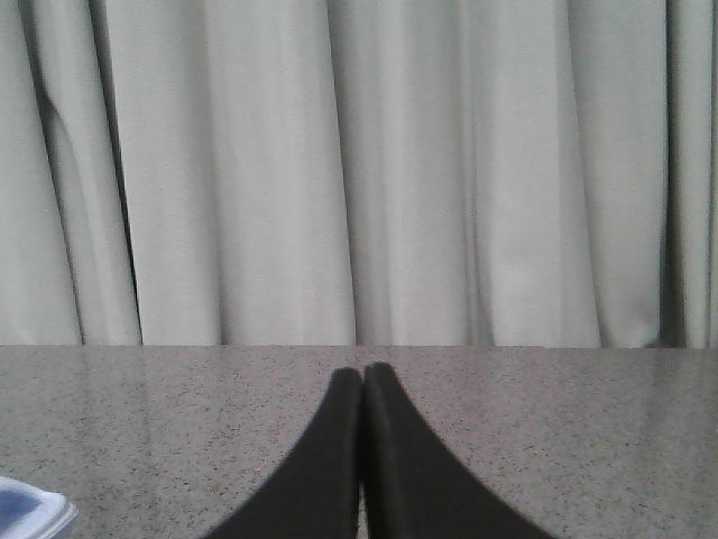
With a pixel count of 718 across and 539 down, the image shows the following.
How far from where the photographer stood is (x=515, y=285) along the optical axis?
26.02 inches

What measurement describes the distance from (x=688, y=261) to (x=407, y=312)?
33.8 centimetres

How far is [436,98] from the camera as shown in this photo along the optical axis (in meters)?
0.63

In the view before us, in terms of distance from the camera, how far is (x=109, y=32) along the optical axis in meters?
0.60

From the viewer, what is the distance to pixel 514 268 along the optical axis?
65.7 centimetres

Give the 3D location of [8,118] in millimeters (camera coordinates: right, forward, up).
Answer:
(-401, 626, 157)

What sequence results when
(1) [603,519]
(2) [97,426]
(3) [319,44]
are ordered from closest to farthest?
(1) [603,519] < (2) [97,426] < (3) [319,44]

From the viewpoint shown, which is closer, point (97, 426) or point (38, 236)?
point (97, 426)

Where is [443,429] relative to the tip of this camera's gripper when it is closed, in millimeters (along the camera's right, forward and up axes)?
(69, 359, -116)

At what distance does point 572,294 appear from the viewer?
66.0cm

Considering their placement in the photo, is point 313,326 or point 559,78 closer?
point 559,78

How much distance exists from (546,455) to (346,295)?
305mm

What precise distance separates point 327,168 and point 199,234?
0.567 feet

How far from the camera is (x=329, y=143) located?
629 millimetres

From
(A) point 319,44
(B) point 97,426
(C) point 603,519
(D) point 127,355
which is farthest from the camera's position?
(D) point 127,355

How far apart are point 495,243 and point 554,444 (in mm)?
267

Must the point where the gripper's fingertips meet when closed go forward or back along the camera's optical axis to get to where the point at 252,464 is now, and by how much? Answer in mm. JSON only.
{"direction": "forward", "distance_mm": 313}

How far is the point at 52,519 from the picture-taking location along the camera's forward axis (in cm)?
25.7

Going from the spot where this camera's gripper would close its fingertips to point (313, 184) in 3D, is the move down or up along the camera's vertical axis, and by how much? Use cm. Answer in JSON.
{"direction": "up", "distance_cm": 11.6}

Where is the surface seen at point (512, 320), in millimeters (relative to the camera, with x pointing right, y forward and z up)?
(182, 671, -76)

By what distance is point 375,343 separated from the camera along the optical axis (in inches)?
27.04

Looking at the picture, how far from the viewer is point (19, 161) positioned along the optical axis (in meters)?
0.64

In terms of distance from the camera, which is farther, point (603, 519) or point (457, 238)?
point (457, 238)

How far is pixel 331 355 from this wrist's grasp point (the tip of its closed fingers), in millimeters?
534

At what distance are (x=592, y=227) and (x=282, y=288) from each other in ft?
1.25

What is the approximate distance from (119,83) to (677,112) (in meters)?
0.63

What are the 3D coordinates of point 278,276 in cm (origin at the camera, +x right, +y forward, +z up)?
(-10.4, 67.7, -2.3)
